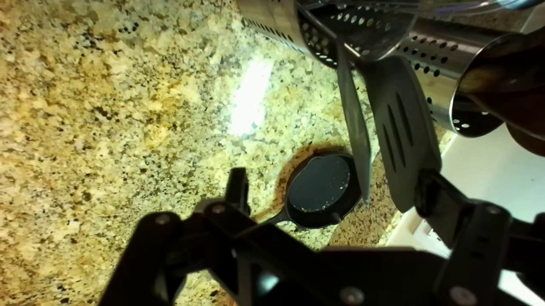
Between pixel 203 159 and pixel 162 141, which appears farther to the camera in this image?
pixel 203 159

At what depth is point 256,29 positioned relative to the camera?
0.384 meters

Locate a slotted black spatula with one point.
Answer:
(400, 131)

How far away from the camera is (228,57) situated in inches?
15.99

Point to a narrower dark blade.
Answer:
[356, 123]

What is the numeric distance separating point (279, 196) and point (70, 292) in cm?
36.3

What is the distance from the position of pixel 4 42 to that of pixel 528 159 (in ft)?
2.004

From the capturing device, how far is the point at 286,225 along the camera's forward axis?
23.16 inches

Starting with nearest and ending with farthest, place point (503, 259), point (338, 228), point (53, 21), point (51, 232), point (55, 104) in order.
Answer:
point (503, 259) → point (53, 21) → point (55, 104) → point (51, 232) → point (338, 228)

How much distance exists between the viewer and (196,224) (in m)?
0.115

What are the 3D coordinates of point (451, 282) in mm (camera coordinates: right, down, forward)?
(41, 30, 72)

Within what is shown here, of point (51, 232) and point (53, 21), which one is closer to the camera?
point (53, 21)

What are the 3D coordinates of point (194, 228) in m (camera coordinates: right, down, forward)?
(-0.029, 0.027, 0.113)

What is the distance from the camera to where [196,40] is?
0.383m

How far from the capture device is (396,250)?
0.097 meters

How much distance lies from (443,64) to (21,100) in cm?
46.7

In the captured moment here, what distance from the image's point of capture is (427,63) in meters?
0.356

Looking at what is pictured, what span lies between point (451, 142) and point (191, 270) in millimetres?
478

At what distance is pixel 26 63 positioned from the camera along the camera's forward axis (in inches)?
13.16
